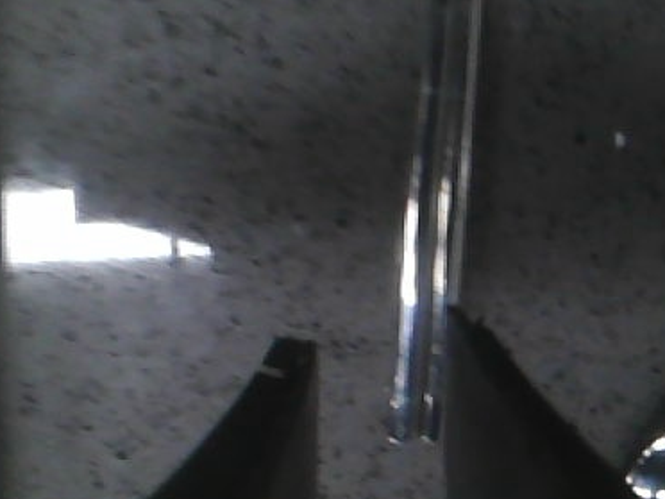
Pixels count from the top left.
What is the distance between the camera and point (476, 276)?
Maybe 19.8 cm.
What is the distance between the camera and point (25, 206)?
Maybe 18.7 cm.
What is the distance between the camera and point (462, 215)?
Maybe 19.4 cm.
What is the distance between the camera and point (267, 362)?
Maybe 10.4 cm.
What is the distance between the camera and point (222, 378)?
Maybe 20.0 cm.
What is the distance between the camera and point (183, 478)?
Maybe 8.3 cm.
